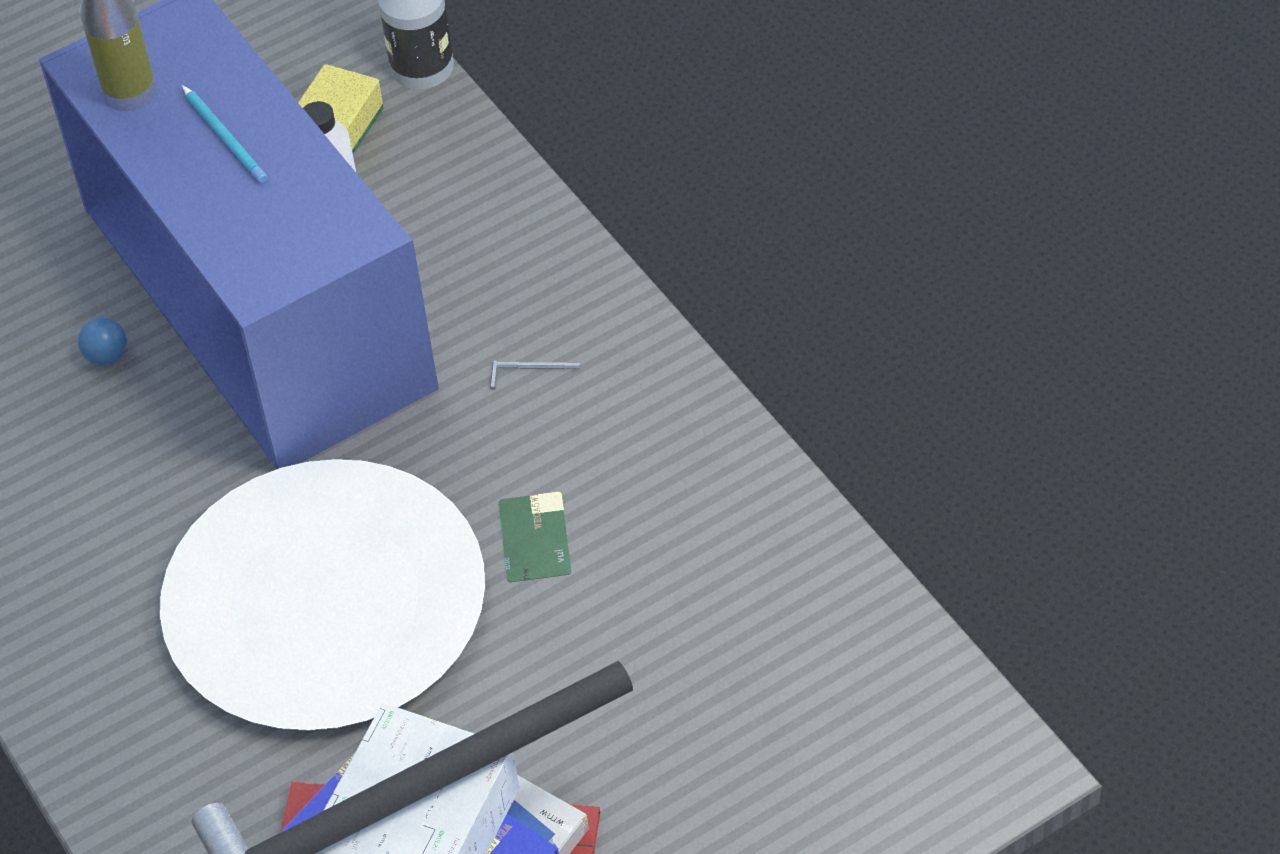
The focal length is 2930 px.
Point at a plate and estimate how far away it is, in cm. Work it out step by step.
Location: (322, 594)
Edges: (163, 631), (481, 557)
Apparent size = sqrt((481 - 163)^2 + (631 - 557)^2) = 326 px
Real size ≈ 26.7 cm
Depth = focal length * real size / apparent size = 2930 * 26.7 / 326 = 240.0 cm
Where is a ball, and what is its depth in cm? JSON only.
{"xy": [102, 341], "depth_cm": 256.7}
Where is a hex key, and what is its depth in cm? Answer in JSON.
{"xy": [527, 365], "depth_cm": 256.8}
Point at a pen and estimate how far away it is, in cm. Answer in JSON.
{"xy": [225, 135], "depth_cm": 247.7}
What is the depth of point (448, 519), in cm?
245.7
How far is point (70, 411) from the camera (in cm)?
256.9
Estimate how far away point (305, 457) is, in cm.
251.9
